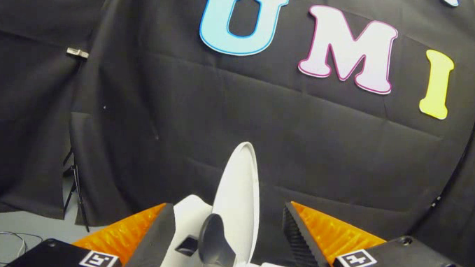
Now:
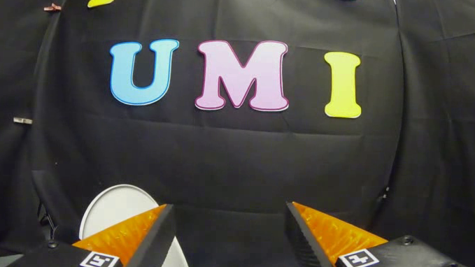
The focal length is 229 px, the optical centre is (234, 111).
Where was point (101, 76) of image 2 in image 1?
[190, 17]
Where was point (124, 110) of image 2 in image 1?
[210, 57]
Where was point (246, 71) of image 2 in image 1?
[357, 45]
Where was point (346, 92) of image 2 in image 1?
[439, 92]
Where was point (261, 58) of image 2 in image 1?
[373, 36]
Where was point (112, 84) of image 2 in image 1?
[202, 27]
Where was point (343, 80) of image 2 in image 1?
[438, 79]
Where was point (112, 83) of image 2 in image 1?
[203, 26]
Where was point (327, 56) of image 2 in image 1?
[428, 52]
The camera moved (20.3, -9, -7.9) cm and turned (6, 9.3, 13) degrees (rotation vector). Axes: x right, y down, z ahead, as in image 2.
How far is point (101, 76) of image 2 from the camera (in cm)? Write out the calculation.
In image 1: (190, 17)
Lens distortion: too large to triangulate
Estimated depth ≈ 88.9 cm
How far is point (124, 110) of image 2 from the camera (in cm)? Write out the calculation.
In image 1: (210, 57)
Lens distortion: too large to triangulate
Estimated depth ≈ 86.3 cm
